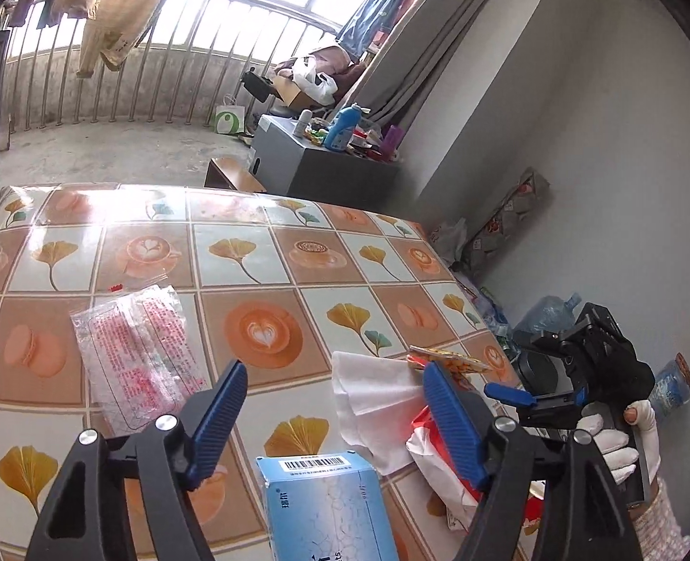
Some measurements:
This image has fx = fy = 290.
I need the depth offset of the spot at 455,76 relative to the spot at 427,438, please. Answer: roughly 0.9 m
Is the spot at 374,124 nearer the camera than the spot at 254,106, or is it the reverse? Answer: the spot at 374,124
Depth comparison between the spot at 538,191 and the spot at 232,239: which is farther? Answer: the spot at 538,191
Estimate the real-world distance between the spot at 542,290 and the spot at 455,76. Answer: roughly 1.2 m
In this picture, how far from the camera is the spot at 542,290? Answer: roughly 1.4 m
